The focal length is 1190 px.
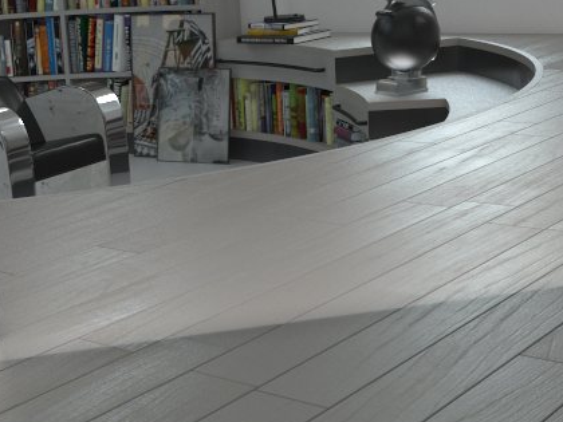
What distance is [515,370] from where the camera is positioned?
5.94 feet

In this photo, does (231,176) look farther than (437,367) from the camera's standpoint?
Yes

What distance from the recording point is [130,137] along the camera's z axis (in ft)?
23.9

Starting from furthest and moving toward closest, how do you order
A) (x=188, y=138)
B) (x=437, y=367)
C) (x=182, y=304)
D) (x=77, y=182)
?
(x=188, y=138), (x=77, y=182), (x=182, y=304), (x=437, y=367)

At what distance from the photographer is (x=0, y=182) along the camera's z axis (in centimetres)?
498

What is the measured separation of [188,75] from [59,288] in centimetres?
470

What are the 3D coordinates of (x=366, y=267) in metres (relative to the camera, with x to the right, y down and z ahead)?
(0.16, 0.11, 2.35)

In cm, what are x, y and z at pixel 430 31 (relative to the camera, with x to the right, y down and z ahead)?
(68, -82, 552)

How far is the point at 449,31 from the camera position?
256 inches

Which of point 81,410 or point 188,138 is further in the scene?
point 188,138

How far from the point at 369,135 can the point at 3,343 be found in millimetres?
3639

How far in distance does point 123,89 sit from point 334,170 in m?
4.17

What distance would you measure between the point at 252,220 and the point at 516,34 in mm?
3855

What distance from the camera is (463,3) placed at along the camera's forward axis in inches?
253

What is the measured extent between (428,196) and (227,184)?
0.55m

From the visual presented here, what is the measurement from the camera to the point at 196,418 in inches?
65.9

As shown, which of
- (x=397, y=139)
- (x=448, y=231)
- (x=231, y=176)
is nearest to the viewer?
(x=448, y=231)

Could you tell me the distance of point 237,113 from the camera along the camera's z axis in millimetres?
6945

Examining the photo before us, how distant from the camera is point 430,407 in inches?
66.5

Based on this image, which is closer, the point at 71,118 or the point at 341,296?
the point at 341,296

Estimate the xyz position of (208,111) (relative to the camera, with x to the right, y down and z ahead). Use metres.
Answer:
(-0.42, -0.57, 6.86)

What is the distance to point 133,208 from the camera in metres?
2.92

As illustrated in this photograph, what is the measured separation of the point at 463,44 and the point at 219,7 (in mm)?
1526
